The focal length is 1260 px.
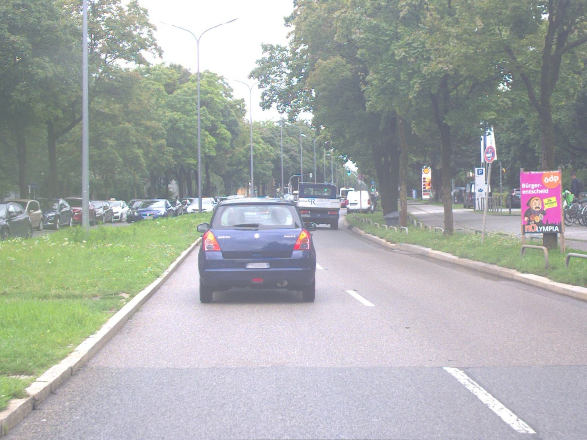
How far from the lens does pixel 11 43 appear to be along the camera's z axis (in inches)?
2334

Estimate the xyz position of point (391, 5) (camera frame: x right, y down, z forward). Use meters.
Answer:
(2.67, -5.80, 34.12)

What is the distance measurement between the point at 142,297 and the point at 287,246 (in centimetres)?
255

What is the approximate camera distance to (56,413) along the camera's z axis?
28.9 ft

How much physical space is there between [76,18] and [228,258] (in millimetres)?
47939

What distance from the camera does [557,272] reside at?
2206 centimetres

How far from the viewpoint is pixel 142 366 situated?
11331mm

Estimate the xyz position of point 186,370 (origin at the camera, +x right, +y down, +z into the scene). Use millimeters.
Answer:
(-948, 1329, 11183)

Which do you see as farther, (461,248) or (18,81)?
(18,81)

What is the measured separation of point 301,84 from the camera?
61207 millimetres

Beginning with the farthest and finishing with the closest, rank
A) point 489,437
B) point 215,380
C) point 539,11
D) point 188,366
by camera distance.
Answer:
point 539,11 → point 188,366 → point 215,380 → point 489,437

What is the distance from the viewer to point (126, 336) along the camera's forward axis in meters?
13.7

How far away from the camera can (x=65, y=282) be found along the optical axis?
2046 centimetres

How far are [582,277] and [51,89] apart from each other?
44949mm

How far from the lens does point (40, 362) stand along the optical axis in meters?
10.7

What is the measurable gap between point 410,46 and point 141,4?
47.5m

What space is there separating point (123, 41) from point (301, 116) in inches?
874

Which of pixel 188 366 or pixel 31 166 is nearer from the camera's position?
pixel 188 366

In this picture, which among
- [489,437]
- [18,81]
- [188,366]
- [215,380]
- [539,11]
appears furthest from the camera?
[18,81]

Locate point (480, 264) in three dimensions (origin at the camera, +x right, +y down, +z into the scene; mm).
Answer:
(3931, 943, 26430)

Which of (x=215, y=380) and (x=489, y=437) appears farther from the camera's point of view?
(x=215, y=380)

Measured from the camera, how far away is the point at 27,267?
2181 cm

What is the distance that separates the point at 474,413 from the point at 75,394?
3.02 meters
